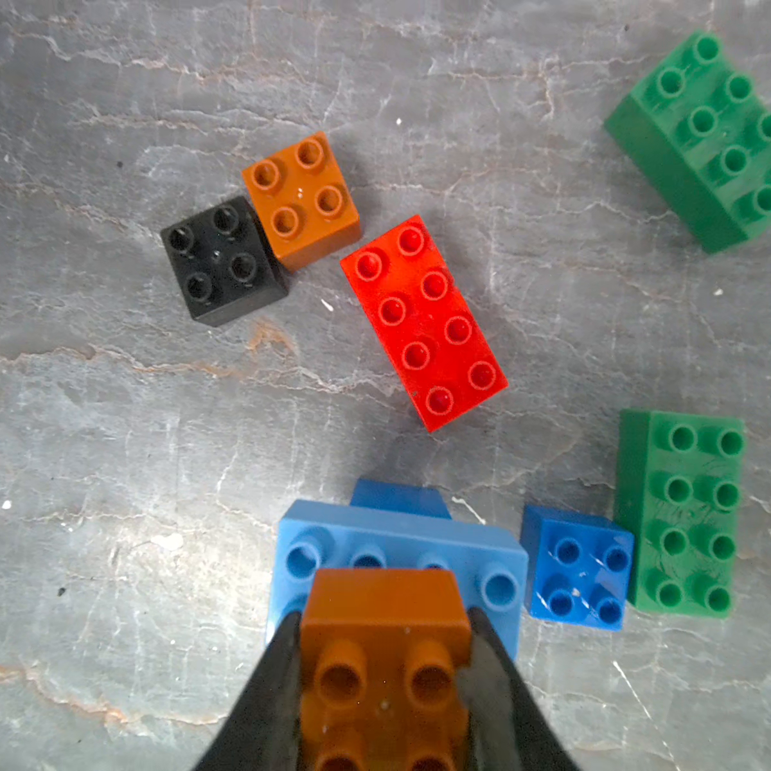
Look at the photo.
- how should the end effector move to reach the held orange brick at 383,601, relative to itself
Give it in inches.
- 0.0 inches to the left, 0.6 inches up and 0.2 inches back, gripper frame.
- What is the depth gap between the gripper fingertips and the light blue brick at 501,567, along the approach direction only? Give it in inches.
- 0.6 inches from the fingertips.
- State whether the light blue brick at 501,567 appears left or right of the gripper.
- Going by the photo, right.
